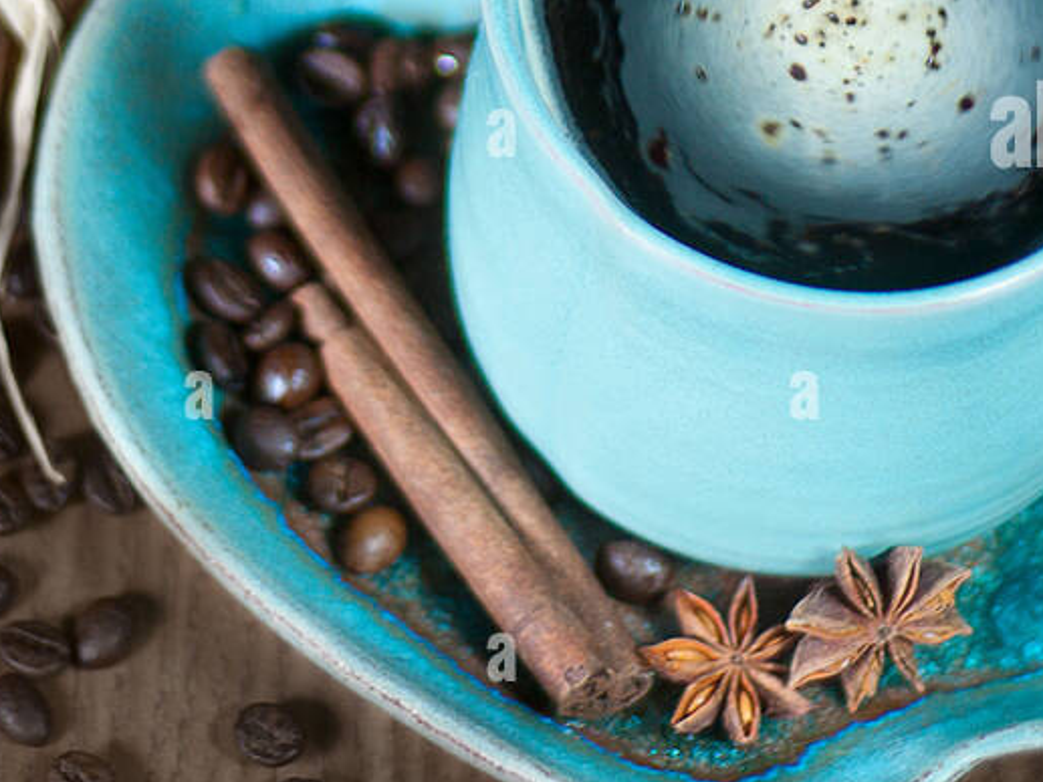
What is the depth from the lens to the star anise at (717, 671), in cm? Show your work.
Edges: (678, 587), (739, 746)
Real size across the view ≈ 2.0 cm
Apparent size = sqrt((739 - 678)^2 + (746 - 587)^2) = 170 px
Focal length ≈ 4890 px
Distance from the camera = focal length * real size / apparent size = 4890 * 2.0 / 170 = 57.5 cm
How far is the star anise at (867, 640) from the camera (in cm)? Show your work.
Edges: (785, 630), (971, 630)
Real size across the view ≈ 2.2 cm
Apparent size = 971 - 785 = 186 px
Distance from the camera = focal length * real size / apparent size = 4890 * 2.2 / 186 = 57.8 cm
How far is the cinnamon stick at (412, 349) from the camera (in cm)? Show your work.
Edges: (205, 72), (619, 712)
Real size across the view ≈ 9.5 cm
Apparent size = sqrt((619 - 205)^2 + (712 - 72)^2) = 762 px
Distance from the camera = focal length * real size / apparent size = 4890 * 9.5 / 762 = 61.0 cm
